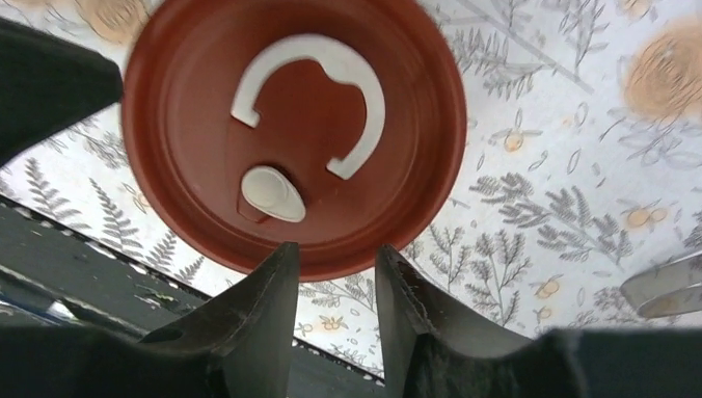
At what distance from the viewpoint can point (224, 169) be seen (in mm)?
153

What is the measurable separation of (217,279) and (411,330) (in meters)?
0.196

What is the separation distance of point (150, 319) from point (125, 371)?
0.833 ft

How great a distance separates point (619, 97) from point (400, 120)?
133mm

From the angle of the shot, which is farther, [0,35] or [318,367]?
[318,367]

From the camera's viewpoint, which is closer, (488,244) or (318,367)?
(488,244)

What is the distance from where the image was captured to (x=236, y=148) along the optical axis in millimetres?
147

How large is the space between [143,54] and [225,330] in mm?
96

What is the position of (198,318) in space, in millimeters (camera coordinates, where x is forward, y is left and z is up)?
(84, 29, -23)

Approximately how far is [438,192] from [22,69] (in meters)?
0.122

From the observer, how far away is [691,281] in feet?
0.857

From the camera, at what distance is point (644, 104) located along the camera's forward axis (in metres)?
0.218

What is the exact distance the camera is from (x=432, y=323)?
8.1 centimetres

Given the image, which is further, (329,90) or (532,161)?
(532,161)

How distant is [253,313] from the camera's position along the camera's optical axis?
8.6 centimetres

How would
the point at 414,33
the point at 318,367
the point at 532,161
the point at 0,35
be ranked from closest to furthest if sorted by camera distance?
the point at 0,35 → the point at 414,33 → the point at 532,161 → the point at 318,367

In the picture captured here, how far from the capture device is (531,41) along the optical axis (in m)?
0.201

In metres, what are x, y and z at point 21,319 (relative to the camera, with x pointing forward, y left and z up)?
(0.252, 0.191, -0.070)

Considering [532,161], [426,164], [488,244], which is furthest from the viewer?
[488,244]

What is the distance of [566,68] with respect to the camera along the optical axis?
0.682ft

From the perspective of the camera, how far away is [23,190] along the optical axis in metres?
0.221

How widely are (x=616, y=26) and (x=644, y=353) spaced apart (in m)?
0.211

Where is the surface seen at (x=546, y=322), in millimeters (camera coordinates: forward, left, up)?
(280, -121, -76)
